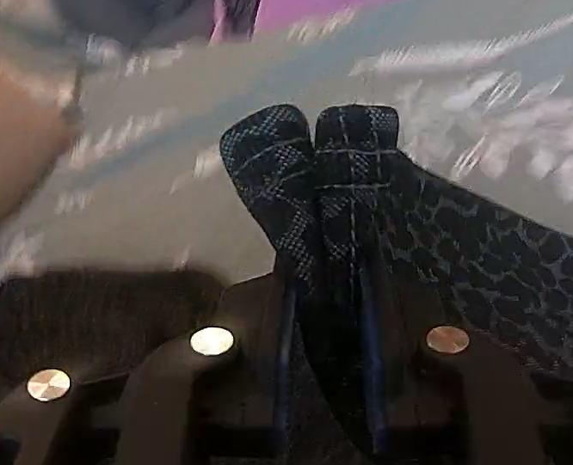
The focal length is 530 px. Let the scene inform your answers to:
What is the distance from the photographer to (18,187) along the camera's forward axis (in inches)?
30.59

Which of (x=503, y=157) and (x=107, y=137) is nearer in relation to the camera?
(x=503, y=157)

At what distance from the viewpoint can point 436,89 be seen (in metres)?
0.562

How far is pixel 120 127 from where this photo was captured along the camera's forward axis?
85.9 centimetres

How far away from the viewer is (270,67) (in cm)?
75.7

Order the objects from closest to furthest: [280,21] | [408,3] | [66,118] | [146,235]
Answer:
[146,235], [408,3], [66,118], [280,21]

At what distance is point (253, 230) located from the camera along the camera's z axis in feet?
1.711

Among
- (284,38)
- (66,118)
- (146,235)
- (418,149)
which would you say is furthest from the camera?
(66,118)

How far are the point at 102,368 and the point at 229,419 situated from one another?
411mm

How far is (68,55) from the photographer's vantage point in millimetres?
1096

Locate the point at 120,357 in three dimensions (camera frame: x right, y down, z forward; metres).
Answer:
(-0.146, 0.116, 0.450)

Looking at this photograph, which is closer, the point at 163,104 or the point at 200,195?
the point at 200,195

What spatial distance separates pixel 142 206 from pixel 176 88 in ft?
0.954

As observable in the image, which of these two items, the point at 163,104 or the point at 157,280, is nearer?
the point at 157,280

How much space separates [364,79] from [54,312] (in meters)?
0.464

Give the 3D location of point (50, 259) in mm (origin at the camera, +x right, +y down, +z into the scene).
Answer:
(-300, 46, 634)

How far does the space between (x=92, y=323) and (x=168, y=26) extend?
3.878 ft

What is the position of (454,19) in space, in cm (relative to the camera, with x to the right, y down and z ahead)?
(22.1, -27.4, 62.8)

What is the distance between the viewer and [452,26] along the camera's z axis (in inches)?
24.53

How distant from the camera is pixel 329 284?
0.113 m

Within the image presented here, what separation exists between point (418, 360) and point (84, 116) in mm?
1001

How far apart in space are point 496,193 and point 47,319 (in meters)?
0.445

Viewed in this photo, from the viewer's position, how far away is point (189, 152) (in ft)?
2.287
